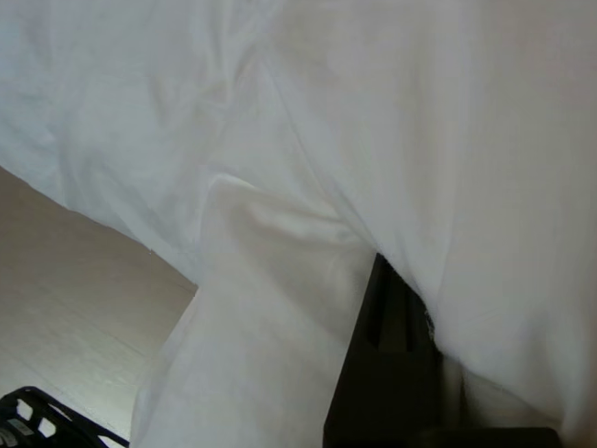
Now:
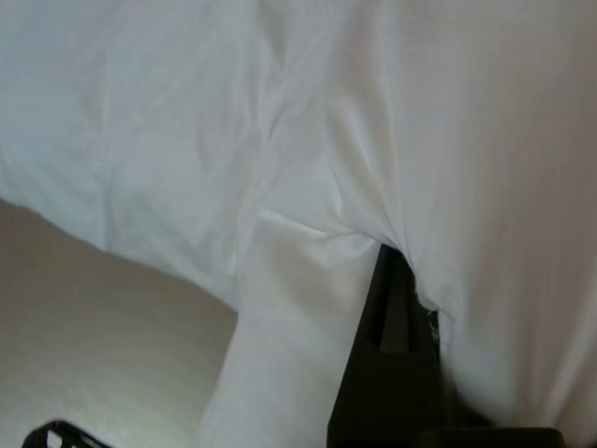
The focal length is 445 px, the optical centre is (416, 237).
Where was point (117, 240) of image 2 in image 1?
[78, 196]
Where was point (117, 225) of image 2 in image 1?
[75, 180]
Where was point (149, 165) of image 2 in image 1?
[101, 115]
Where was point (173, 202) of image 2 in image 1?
[129, 159]
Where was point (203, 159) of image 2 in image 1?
[159, 111]
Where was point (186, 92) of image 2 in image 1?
[140, 29]
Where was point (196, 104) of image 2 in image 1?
[151, 43]
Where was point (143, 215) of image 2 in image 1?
[99, 171]
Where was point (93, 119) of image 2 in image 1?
[40, 56]
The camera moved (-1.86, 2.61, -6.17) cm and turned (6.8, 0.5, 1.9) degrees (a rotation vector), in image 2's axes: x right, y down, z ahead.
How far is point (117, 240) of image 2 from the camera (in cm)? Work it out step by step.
Match in image 1: (78, 196)
Lens distortion: small
With the camera's turn undone = (78, 196) rotated by (-6.8, -0.5, -1.9) degrees = (72, 260)
Parallax in x = 72 - 117 = -45 px
Pixels from centre = 72 - 416 = -344 px
Depth = (focal length * move right - pixels from centre * move ahead) / parallax = (445 * (-1.86) - (-344) * (-6.17)) / (-45) = (-827.7 - 2122.48) / (-45) = -2950.18 / (-45) = 65.6 cm
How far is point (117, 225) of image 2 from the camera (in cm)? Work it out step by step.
Match in image 1: (75, 180)
Lens distortion: small
With the camera's turn undone = (75, 180) rotated by (-6.8, -0.5, -1.9) degrees = (70, 244)
Parallax in x = 70 - 117 = -47 px
Pixels from centre = 70 - 416 = -346 px
Depth = (focal length * move right - pixels from centre * move ahead) / parallax = (445 * (-1.86) - (-346) * (-6.17)) / (-47) = (-827.7 - 2134.82) / (-47) = -2962.52 / (-47) = 63.0 cm
